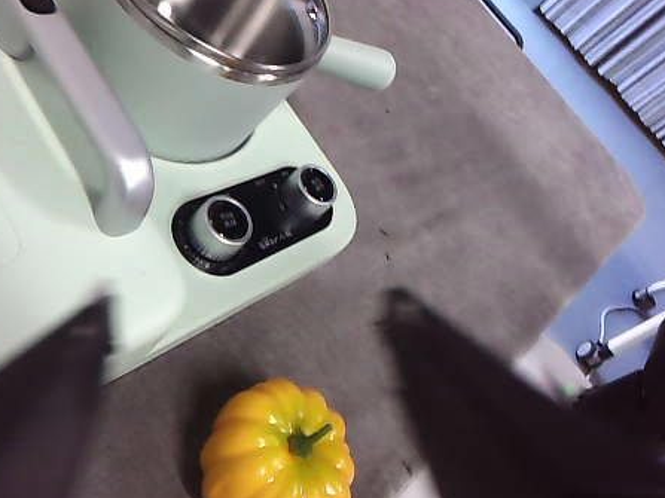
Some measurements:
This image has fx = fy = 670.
1. Does the direction the gripper faces take it within 5 centimetres of the knob at (219, 226)? Answer yes or no.
No
2. How far off is the yellow pumpkin from the hand's fingertips? Answer in centimeters.
24.6 centimetres
3. Along the gripper's forward direction, how far do the fingertips have left to the knob at (219, 226)? Answer in centimeters.
23.2 centimetres
